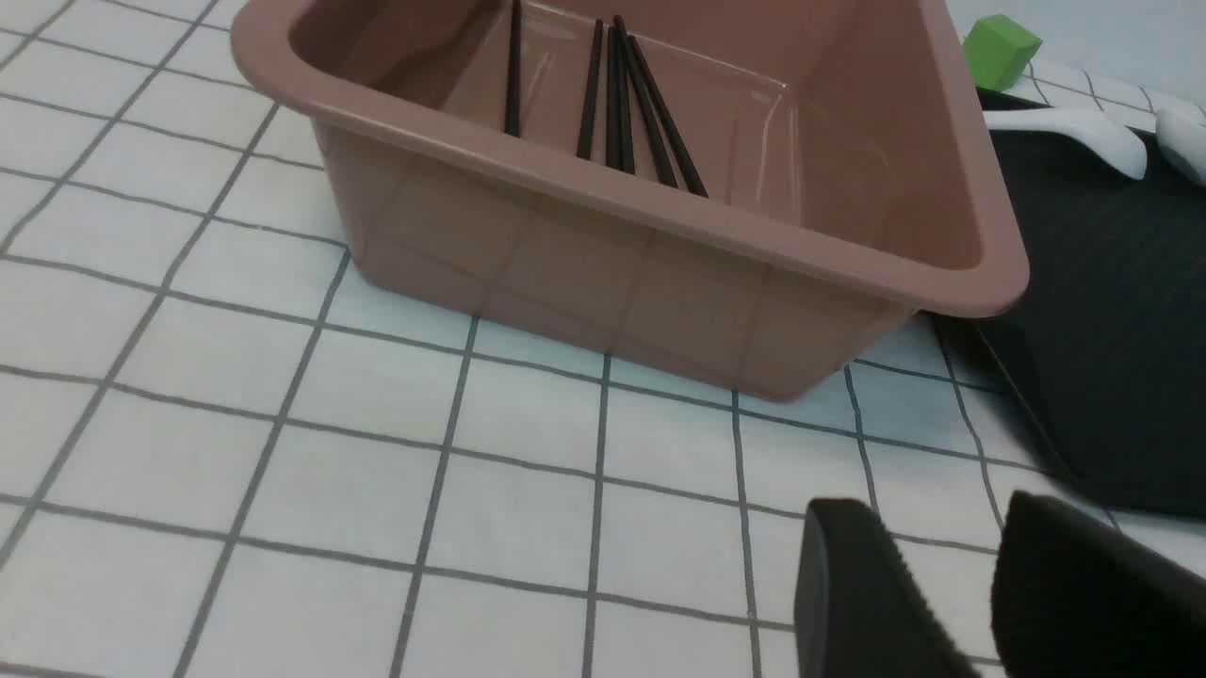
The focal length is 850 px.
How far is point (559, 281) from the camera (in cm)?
25.8
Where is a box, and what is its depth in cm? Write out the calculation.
Position in the image: (659, 274)
Edges: (336, 200), (1008, 200)
Apparent size = 1008 - 336 = 672 px
Real size ≈ 19.7 cm
Distance from the camera = focal length * real size / apparent size = 850 * 19.7 / 672 = 24.9 cm
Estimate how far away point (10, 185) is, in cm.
27.9
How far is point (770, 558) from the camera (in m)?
0.249
